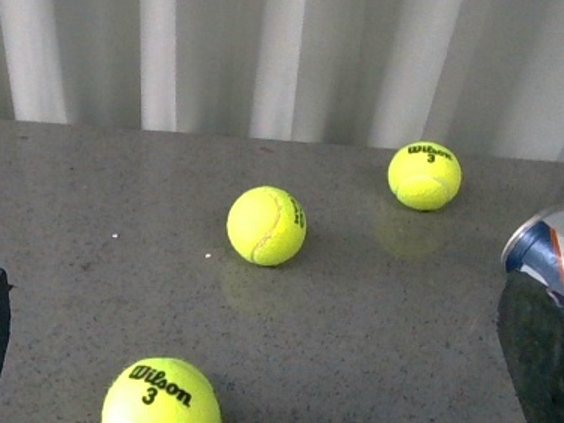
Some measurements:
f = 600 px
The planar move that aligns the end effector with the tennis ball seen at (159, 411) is 1.1 inches left and 8.2 inches down.
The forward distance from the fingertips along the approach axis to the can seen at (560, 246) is 8.8 inches.
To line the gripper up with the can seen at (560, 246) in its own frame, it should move 8.8 inches right and 6.3 inches down.
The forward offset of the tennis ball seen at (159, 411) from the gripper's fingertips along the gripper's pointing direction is 5.5 inches.
